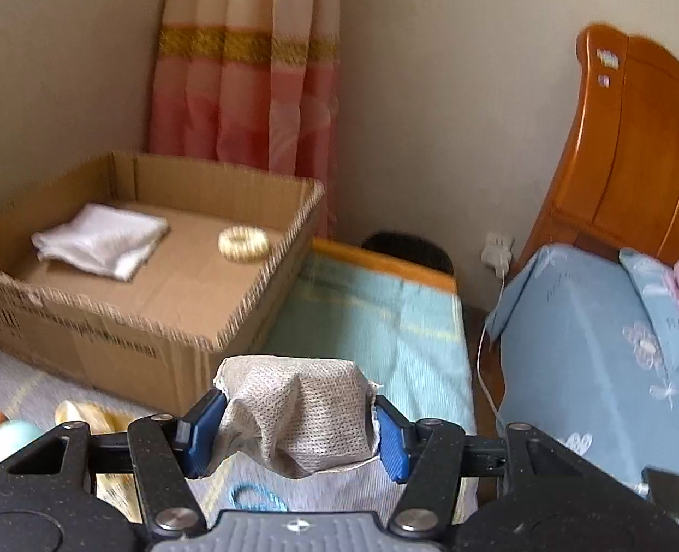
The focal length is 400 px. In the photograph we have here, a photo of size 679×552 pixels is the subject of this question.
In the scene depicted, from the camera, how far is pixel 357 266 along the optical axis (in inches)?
16.65

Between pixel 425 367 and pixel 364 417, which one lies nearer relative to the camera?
pixel 364 417

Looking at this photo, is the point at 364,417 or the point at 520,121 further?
the point at 520,121

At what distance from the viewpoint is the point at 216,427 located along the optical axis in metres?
0.102

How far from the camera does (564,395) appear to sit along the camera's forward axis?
62.9 cm

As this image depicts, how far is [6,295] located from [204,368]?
14.7cm

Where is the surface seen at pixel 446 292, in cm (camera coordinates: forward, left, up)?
(42.2, -11.3, -1.6)

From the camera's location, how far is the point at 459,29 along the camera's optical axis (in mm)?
891

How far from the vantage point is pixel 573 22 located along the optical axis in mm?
798

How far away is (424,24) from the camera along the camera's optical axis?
90.2cm

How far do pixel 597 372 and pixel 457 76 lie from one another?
0.796m

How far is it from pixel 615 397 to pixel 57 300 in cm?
69.7

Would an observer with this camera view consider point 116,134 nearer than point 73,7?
No

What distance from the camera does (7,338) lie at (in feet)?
0.724

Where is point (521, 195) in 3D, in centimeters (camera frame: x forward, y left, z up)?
(109.1, -53.4, 24.1)

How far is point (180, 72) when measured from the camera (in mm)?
659

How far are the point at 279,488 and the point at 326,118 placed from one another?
0.792 m
